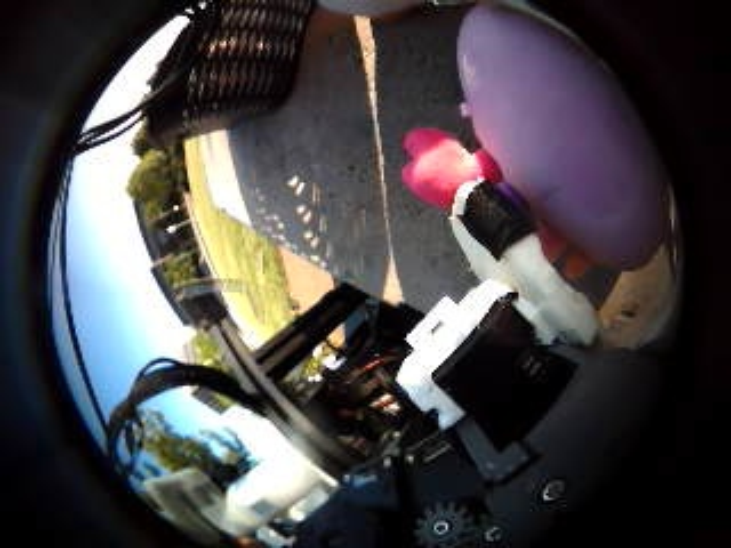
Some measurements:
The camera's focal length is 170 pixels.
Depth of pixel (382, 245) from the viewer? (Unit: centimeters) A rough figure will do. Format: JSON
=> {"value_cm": 16}
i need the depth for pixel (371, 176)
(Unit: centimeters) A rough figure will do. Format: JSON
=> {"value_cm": 13}
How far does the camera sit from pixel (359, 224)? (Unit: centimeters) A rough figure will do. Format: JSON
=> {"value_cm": 17}
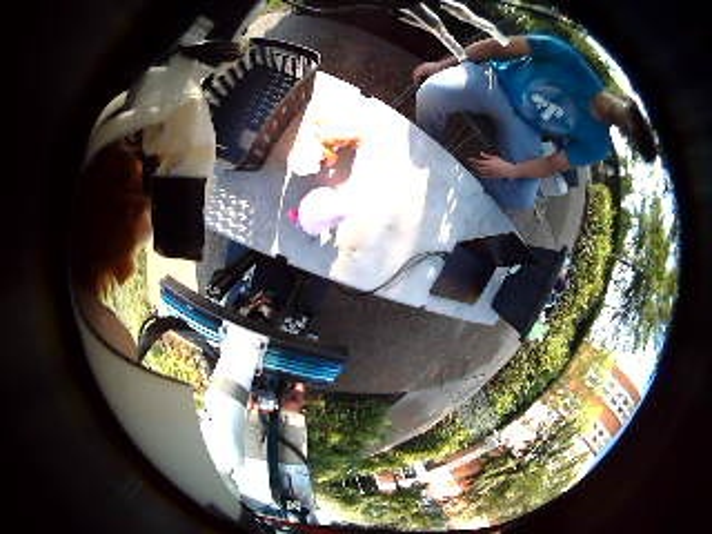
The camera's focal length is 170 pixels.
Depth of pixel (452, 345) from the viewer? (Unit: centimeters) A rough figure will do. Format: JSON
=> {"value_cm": 168}
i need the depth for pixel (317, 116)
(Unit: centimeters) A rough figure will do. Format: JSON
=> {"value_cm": 39}
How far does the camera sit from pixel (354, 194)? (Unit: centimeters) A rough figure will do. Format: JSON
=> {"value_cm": 49}
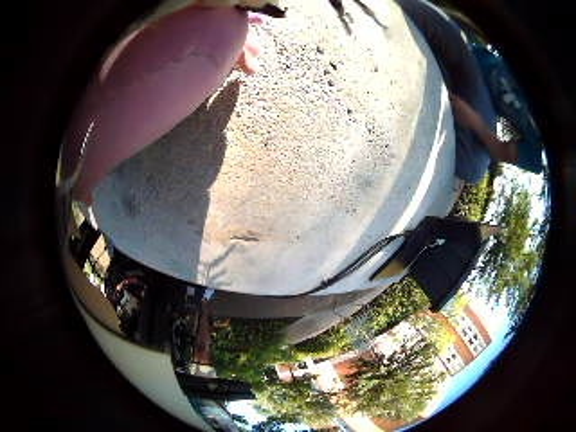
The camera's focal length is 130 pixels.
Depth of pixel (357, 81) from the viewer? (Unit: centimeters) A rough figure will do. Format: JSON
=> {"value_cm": 9}
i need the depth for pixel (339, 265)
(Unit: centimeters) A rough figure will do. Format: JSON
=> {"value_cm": 22}
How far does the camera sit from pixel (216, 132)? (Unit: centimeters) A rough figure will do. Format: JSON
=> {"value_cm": 8}
